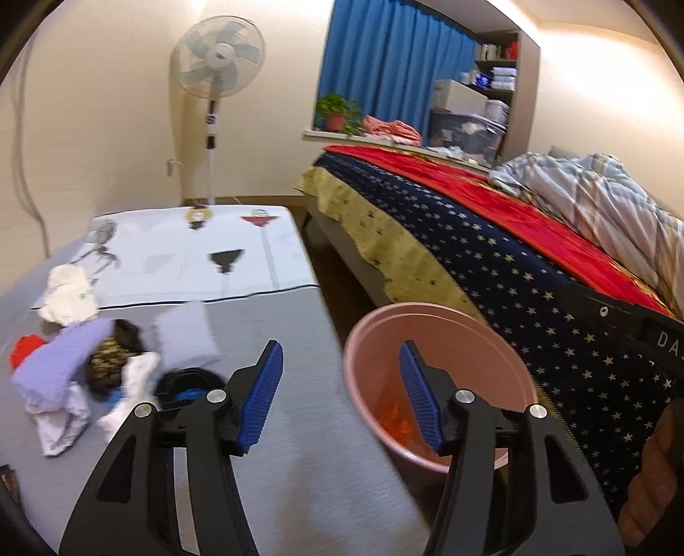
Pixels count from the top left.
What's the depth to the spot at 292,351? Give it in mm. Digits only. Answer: 246
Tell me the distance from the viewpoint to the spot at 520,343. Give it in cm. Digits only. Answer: 29.4
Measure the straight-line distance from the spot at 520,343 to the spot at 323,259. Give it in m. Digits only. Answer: 0.943
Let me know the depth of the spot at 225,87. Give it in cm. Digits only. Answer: 90.5
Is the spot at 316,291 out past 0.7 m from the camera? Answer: No.
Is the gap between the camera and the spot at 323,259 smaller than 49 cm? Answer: No.
